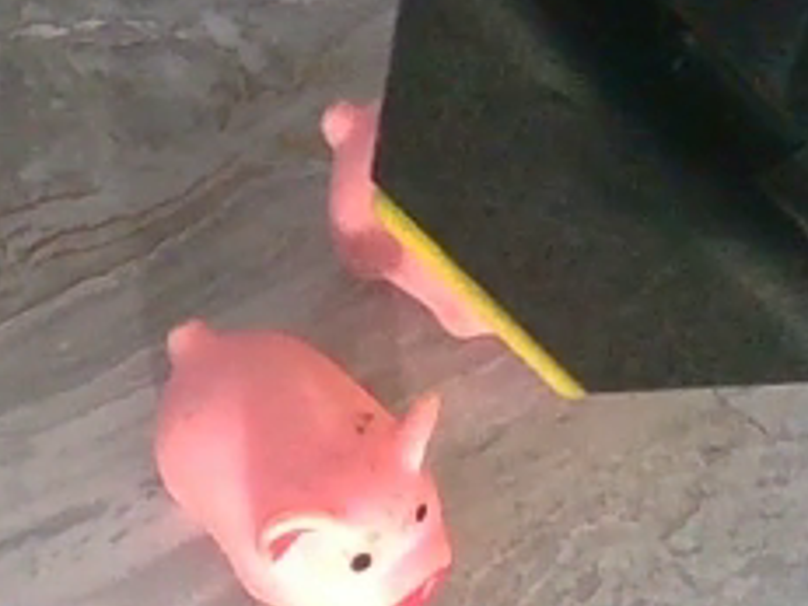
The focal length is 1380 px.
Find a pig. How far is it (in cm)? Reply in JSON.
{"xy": [302, 478], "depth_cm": 18.4}
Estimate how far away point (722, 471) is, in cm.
21.5
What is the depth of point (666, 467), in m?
0.215
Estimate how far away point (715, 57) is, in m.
0.110
